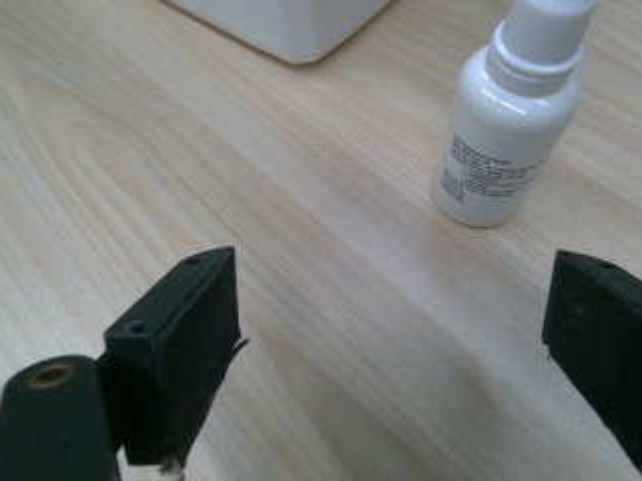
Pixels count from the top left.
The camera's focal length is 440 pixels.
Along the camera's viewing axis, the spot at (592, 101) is 17.0 centimeters out.
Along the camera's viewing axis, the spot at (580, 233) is 14.3 centimeters out.
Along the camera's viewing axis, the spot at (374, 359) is 12.7 centimeters out.
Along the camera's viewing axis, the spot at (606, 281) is 7.4 centimeters out.
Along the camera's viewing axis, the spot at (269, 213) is 15.3 centimeters out.
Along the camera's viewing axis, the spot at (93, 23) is 20.5 centimeters out.
